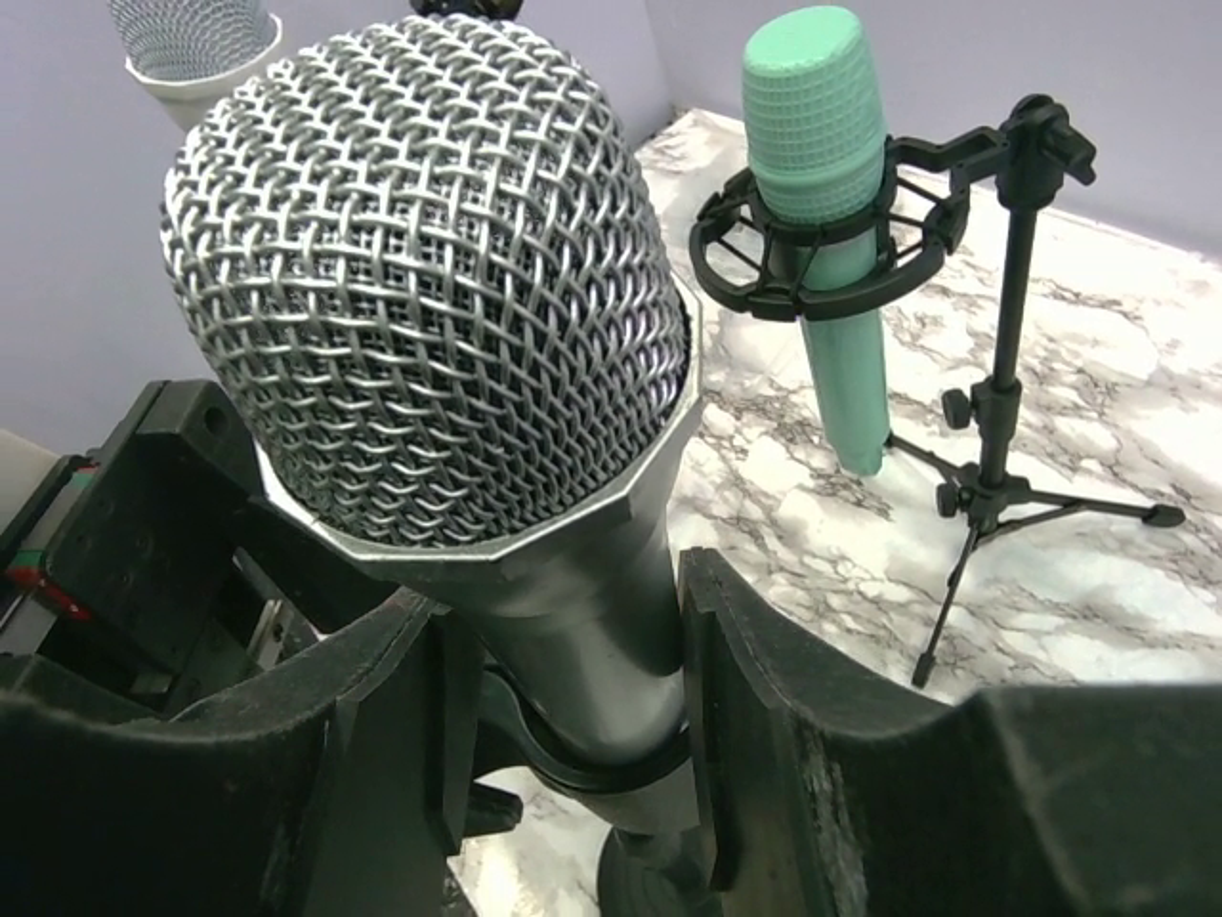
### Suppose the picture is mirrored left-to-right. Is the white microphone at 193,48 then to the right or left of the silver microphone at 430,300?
Right

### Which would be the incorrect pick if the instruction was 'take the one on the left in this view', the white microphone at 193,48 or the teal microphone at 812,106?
The teal microphone

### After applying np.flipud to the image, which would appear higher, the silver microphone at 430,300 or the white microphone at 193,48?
The silver microphone

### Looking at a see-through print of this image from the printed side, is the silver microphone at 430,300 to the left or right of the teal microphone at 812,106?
Left

